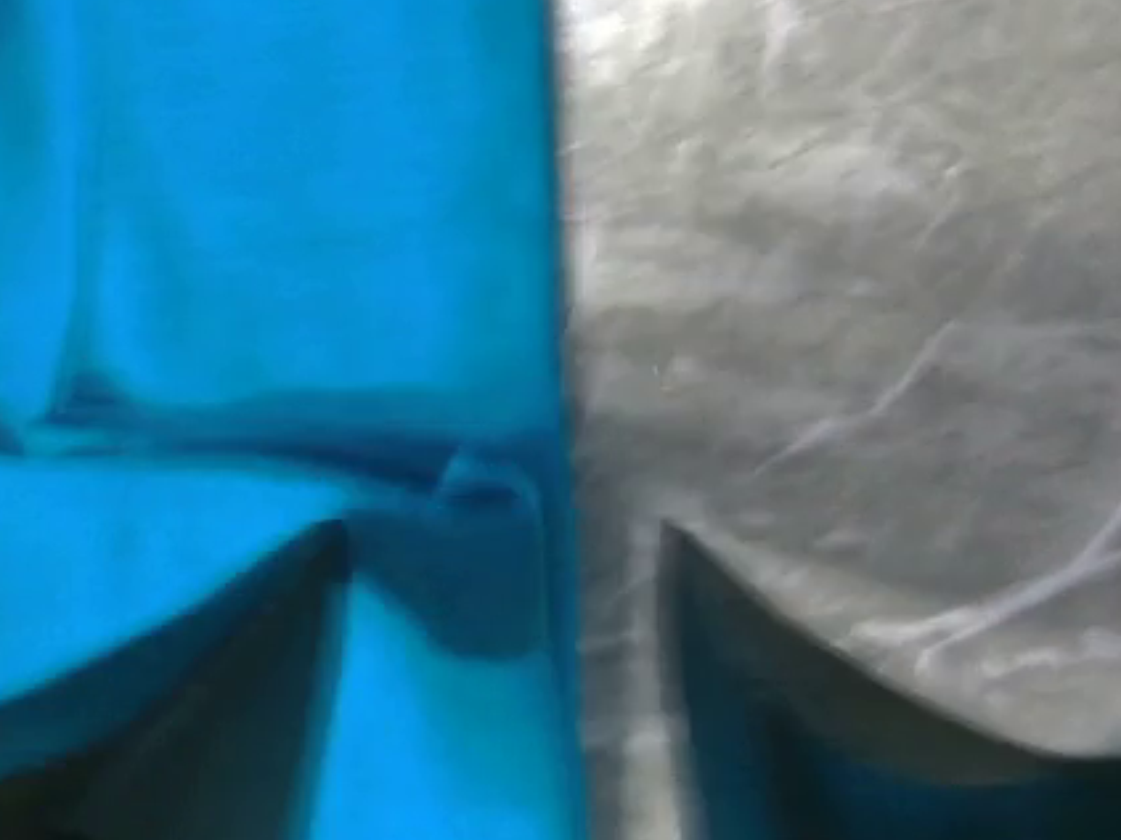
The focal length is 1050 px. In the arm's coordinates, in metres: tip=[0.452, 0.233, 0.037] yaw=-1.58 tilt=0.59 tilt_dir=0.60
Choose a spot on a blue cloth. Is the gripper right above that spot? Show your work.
Blue cloth: at (107, 120)
Spot straight below the gripper: (520, 519)
Error right in the picture ≈ -0.066 m
Error up in the picture ≈ 0.056 m
Picture right, in the arm's axes = (cos(yaw), sin(yaw)) = (cos(-1.58), sin(-1.58)) = (-0.009, -1.000)
Picture up, in the arm's axes = (-sin(yaw), cos(yaw)) = (1.000, -0.009)
Move = error right × picture right + error up × picture up = -0.066 × (-0.009, -1.000) + 0.056 × (1.000, -0.009) = (0.057, 0.065) m
New position = tip + move = (0.452, 0.233) + (0.057, 0.065) = (0.509, 0.298) m
Distance to move = √(0.057² + 0.065²) = 0.086 m
Lined up (within 0.02 m)? 0.086 ≥ 0.02, so no
